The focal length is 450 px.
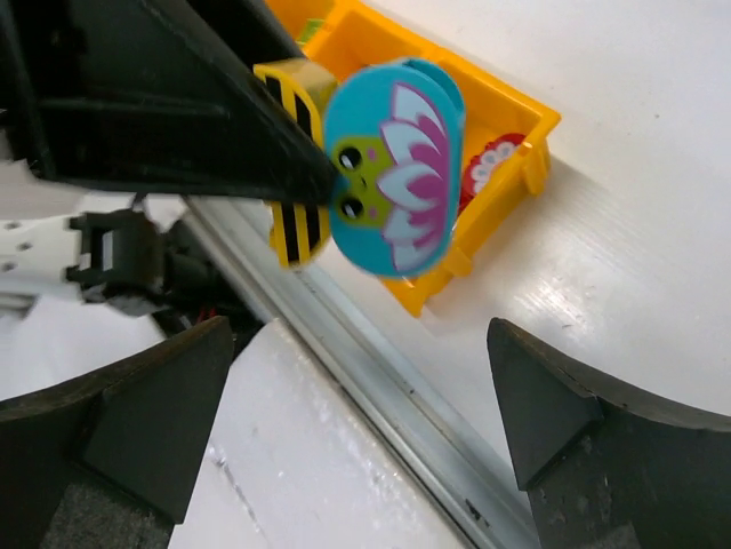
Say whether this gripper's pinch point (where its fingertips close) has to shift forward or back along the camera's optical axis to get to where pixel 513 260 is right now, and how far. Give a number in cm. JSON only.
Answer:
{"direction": "forward", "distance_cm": 22.1}

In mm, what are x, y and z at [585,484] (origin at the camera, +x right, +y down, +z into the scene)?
(38, 38, 80)

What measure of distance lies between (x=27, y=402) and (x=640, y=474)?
0.10m

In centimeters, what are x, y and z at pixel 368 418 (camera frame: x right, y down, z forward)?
(-0.6, 13.2, 40.4)

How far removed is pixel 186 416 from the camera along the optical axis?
11.5 cm

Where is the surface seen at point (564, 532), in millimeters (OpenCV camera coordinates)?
(38, 52, 89)

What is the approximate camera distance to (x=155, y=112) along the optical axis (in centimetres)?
12.5

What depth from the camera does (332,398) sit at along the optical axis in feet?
1.34

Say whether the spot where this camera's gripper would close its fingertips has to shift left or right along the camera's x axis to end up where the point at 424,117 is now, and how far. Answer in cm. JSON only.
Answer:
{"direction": "right", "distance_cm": 1.9}

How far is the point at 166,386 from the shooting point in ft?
0.34

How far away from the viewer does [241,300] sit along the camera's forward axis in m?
0.49

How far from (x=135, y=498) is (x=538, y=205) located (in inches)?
13.80

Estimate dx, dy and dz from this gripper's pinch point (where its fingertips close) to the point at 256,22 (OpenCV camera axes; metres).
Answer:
(-0.034, -0.103, 0.001)

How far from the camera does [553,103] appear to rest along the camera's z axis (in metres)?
0.39

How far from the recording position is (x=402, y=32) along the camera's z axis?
37.8 centimetres

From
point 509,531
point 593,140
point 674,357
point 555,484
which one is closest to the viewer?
point 555,484

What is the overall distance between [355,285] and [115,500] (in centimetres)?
34.9

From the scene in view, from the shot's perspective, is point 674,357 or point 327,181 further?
point 674,357

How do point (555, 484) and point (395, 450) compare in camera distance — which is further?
point (395, 450)

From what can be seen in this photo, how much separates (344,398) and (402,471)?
0.08 m

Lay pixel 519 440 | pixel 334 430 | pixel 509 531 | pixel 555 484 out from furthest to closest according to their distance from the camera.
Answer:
pixel 334 430, pixel 509 531, pixel 519 440, pixel 555 484

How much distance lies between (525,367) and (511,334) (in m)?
0.01

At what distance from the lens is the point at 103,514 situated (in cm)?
8.1

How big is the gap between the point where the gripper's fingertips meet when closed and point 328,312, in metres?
0.30

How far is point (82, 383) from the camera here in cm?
8.9

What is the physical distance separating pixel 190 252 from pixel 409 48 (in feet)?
1.10

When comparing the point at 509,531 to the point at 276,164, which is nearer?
the point at 276,164
